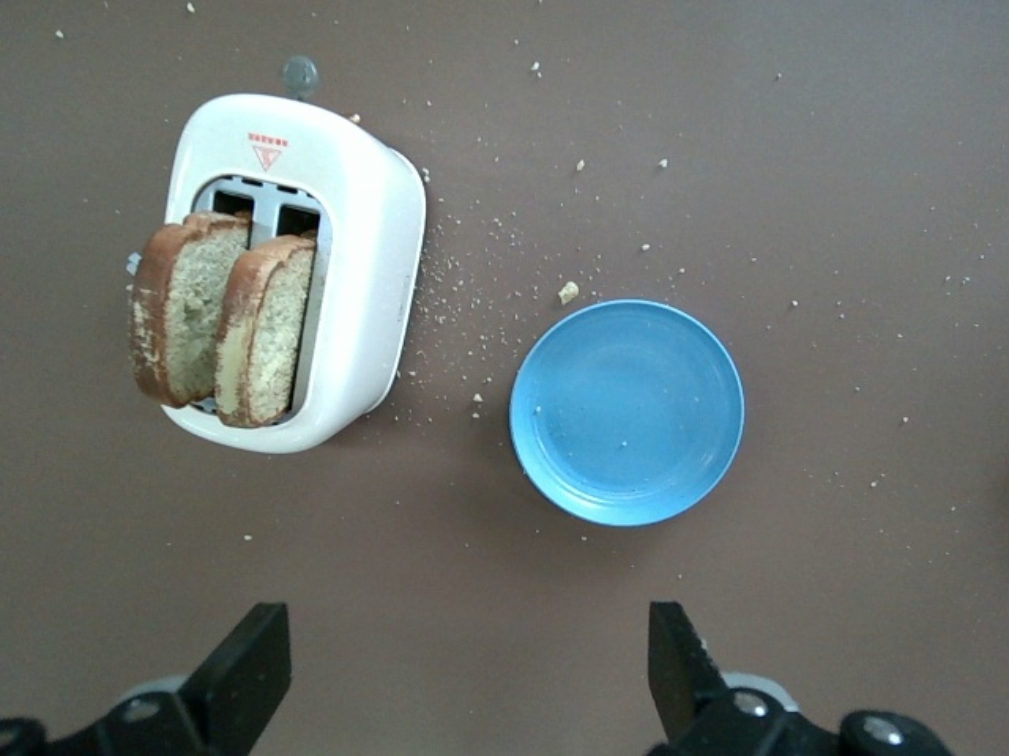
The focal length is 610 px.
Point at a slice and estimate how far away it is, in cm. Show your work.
Position in the image: (180, 279)
Edges: (158, 401), (202, 211)
Size in pixels = sqrt((202 - 158)^2 + (401 - 211)^2) = 195 px
Actual size ≈ 10.7 cm
Depth = focal length * actual size / size in pixels = 610 * 10.7 / 195 = 33.5 cm
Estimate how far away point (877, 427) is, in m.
0.533
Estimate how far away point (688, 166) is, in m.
0.499
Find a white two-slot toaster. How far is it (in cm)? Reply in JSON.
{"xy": [286, 161], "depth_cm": 35.7}
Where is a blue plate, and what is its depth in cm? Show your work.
Position in the image: (628, 392)
Edges: (545, 494), (709, 331)
Size in pixels = sqrt((709 - 545)^2 + (494 - 331)^2) = 231 px
Actual size ≈ 19.6 cm
Depth = focal length * actual size / size in pixels = 610 * 19.6 / 231 = 51.8 cm
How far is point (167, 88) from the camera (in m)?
0.505
